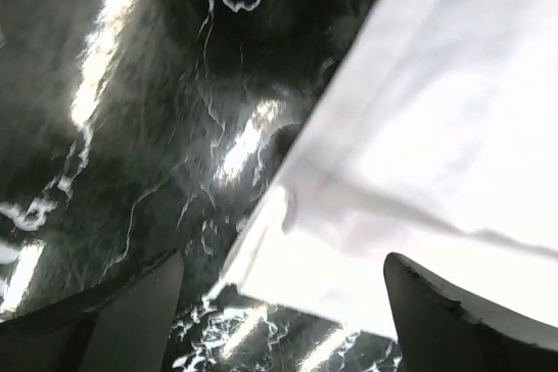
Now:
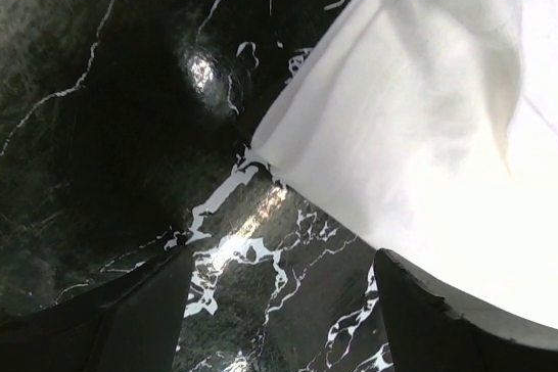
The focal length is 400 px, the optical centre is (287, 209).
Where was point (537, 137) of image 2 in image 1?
[467, 234]
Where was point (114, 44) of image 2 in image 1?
[137, 237]
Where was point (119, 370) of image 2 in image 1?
on the gripper
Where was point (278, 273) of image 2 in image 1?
[269, 324]
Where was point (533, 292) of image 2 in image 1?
hidden
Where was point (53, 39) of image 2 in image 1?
[109, 240]
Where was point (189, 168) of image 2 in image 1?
[193, 280]
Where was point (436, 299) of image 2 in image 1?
on the gripper
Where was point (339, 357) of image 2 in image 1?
[337, 369]
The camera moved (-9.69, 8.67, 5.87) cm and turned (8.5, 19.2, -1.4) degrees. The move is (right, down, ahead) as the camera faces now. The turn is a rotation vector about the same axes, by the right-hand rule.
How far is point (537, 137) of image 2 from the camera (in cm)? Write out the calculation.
Match in image 1: (467, 234)
Lens distortion: small
With the camera's turn undone = (467, 234) rotated by (-8.5, -19.2, 1.4) degrees = (323, 293)
Shift in x = 323 − 537 = -214 px
Pixels from centre = 323 − 287 = 36 px
Depth = (focal length × move right − pixels from centre × move ahead) ÷ shift = (400 × (-9.69) − 36 × 5.87) ÷ (-214) = (-3876 − 211.32) ÷ (-214) = -4087.32 ÷ (-214) = 19.1 cm
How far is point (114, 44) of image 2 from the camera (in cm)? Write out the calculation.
Match in image 1: (137, 237)
Lens distortion: small
With the camera's turn undone = (137, 237) rotated by (-8.5, -19.2, 1.4) degrees = (-54, 305)
Shift in y = 305 − 44 = 261 px
Pixels from centre = 305 − 209 = 96 px
Depth = (focal length × move down − pixels from centre × move ahead) ÷ shift = (400 × 8.67 − 96 × 5.87) ÷ 261 = (3468 − 563.52) ÷ 261 = 2904.48 ÷ 261 = 11.1 cm
